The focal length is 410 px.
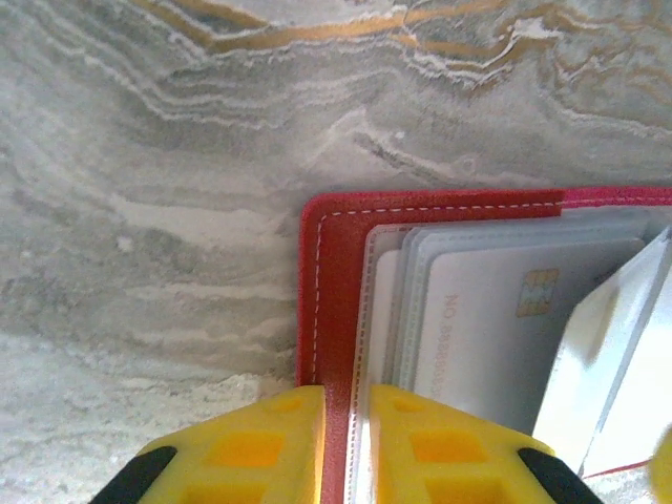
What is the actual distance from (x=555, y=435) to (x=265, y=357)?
8.7 cm

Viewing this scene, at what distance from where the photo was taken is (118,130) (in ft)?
0.210

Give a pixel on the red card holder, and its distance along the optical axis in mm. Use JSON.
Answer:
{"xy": [331, 274], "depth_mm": 83}

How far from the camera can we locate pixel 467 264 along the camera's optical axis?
0.084 m

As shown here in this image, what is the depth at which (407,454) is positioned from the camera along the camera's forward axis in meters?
0.061

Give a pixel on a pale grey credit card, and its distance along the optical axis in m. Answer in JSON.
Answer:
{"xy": [483, 326], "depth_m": 0.091}

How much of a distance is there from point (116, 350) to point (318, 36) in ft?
0.223

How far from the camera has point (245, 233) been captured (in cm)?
7.7

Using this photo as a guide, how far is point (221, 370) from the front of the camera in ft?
0.286

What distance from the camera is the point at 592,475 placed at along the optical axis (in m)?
0.141

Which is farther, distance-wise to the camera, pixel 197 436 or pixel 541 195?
pixel 541 195

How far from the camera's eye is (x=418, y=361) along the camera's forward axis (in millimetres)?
91

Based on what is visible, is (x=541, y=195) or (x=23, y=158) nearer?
(x=23, y=158)

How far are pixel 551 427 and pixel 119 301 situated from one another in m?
0.114

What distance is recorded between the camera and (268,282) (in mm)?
82

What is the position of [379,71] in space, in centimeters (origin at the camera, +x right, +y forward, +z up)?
(0.7, 7.2, 3.2)

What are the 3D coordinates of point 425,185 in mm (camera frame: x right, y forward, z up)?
(17, 84, 14)
